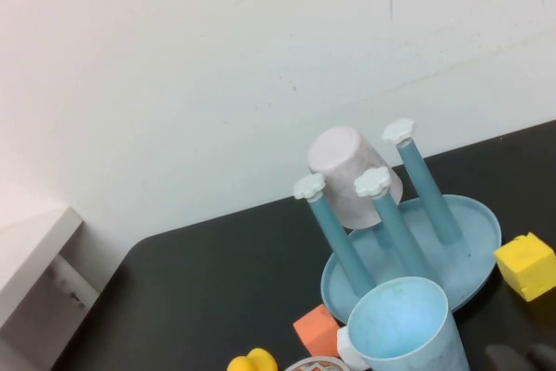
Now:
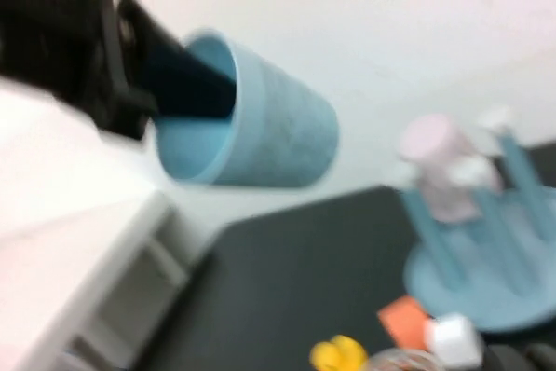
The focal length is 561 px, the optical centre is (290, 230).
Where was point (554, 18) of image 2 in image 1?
[449, 33]
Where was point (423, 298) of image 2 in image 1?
[333, 307]
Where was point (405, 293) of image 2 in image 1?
[318, 301]
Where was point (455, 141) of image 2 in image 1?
[358, 150]
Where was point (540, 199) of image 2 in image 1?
[440, 205]
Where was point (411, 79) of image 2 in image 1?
[319, 92]
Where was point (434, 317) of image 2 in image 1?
[344, 324]
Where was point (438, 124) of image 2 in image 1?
[341, 134]
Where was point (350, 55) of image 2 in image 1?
[259, 67]
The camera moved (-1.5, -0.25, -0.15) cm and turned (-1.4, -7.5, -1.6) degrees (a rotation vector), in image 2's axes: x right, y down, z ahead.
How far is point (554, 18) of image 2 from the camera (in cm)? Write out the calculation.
Match in image 1: (449, 33)
Lens distortion: small
Corrected for the turn = (449, 33) rotated by (1.4, 7.5, 1.6) degrees = (540, 13)
Shift in x = 540 - 554 = -14 px
Pixels from centre = 540 - 290 = 250 px
Depth = (focal length · move right - pixels from centre · move ahead) / shift = (561 · (-1.5) - 250 · (-0.15)) / (-14) = (-841.5 - (-37.5)) / (-14) = -804 / (-14) = 57.4 cm
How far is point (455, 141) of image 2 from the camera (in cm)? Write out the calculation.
Match in image 1: (358, 150)
Lens distortion: small
Corrected for the turn = (358, 150) rotated by (1.4, 7.5, 1.6) degrees = (437, 137)
Shift in x = 437 - 455 = -18 px
Pixels from centre = 437 - 290 = 147 px
Depth = (focal length · move right - pixels from centre · move ahead) / shift = (561 · (-1.5) - 147 · (-0.15)) / (-18) = (-841.5 - (-22.05)) / (-18) = -819.45 / (-18) = 45.5 cm
